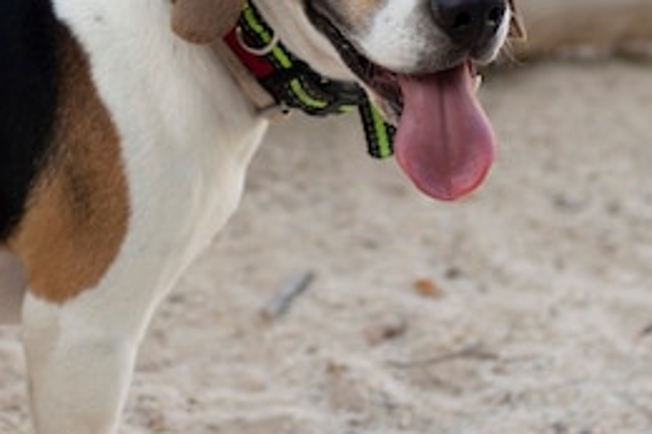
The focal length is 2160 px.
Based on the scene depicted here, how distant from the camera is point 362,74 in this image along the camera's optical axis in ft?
10.7

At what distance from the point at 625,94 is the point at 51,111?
2719 mm

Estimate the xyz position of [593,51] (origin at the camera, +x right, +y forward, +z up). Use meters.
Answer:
(0.73, 5.90, 0.46)

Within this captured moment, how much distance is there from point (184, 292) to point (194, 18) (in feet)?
5.59

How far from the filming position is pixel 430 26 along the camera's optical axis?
10.2 feet

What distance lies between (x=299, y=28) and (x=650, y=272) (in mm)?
1930

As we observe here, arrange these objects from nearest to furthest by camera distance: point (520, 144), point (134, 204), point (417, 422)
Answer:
point (134, 204) → point (417, 422) → point (520, 144)

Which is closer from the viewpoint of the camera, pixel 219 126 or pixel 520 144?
pixel 219 126

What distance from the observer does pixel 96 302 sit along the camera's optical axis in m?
3.38

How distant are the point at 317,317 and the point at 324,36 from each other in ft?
5.23

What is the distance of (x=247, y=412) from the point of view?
4.41 meters

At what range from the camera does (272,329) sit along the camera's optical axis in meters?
4.74

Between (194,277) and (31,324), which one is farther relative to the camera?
(194,277)

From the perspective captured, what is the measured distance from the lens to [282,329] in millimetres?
4743

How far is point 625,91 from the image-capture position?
5.76 meters

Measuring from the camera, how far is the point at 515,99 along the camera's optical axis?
18.7 feet

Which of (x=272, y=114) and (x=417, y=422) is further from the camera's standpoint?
(x=417, y=422)

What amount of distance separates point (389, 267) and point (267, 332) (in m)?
0.41

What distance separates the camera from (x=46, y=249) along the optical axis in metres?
3.37

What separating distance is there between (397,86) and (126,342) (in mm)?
602

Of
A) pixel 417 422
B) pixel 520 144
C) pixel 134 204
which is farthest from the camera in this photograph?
pixel 520 144

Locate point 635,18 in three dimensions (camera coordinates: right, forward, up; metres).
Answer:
(0.83, 5.78, 0.53)

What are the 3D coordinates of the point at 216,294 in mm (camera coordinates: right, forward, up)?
(-243, 4863, -174)
